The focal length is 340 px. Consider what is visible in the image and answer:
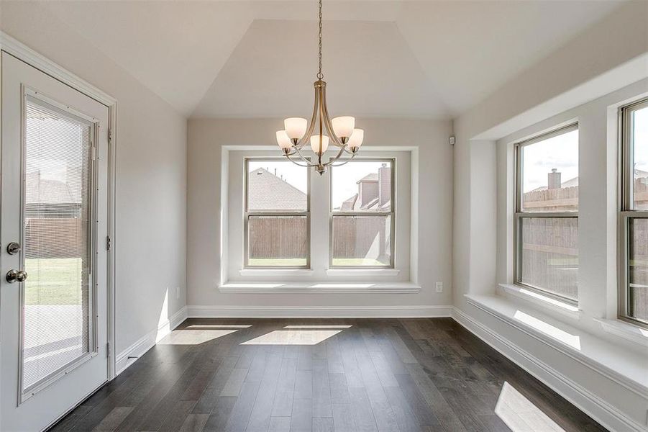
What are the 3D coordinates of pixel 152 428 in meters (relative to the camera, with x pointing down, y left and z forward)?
(1.30, 1.05, 2.07)

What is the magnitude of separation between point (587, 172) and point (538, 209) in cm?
77

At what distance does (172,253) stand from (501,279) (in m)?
3.71

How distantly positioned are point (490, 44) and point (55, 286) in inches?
144

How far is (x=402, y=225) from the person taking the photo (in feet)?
15.1

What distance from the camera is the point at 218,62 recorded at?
138 inches

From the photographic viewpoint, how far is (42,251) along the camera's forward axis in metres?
2.03

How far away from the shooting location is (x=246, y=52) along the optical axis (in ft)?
11.4

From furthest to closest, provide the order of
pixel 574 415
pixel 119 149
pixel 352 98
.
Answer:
pixel 352 98 → pixel 119 149 → pixel 574 415

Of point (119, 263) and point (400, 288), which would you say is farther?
point (400, 288)

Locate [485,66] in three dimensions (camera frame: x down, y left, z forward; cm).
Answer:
(-135, -146, 306)

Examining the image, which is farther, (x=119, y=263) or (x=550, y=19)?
(x=119, y=263)

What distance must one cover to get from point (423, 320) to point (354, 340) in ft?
3.67

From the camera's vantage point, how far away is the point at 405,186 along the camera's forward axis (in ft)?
15.1

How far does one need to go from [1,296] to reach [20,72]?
1202mm

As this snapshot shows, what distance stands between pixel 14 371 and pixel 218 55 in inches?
118

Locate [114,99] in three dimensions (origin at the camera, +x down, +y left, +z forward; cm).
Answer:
(-92, 167, 270)

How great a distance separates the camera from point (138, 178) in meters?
3.04

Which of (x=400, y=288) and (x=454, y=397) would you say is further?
(x=400, y=288)

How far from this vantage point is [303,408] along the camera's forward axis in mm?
2283

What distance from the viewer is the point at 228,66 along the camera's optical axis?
142 inches

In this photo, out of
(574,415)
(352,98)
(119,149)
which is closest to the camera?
(574,415)

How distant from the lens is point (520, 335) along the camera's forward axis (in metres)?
2.95
